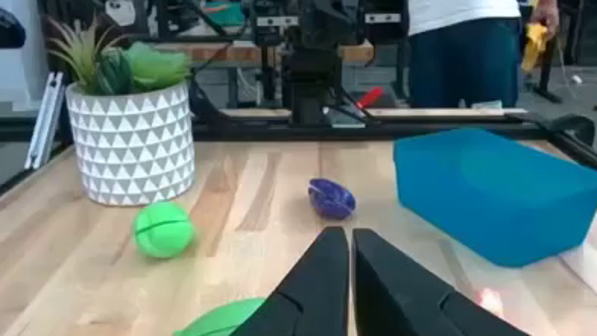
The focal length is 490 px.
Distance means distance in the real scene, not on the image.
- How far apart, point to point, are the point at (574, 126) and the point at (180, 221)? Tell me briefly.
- ~603 mm
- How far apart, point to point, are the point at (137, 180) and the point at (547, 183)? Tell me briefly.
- ~431 mm
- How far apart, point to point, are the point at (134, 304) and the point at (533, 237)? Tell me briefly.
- ~332 mm
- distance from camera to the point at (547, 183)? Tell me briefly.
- That's 500 mm.
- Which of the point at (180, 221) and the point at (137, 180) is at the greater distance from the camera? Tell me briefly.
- The point at (137, 180), it's more distant.
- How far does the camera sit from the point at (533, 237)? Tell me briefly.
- It's about 416 mm away.
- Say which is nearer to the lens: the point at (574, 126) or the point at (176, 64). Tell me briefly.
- The point at (176, 64) is the nearer one.
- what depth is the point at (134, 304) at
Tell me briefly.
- It's 389 mm away.
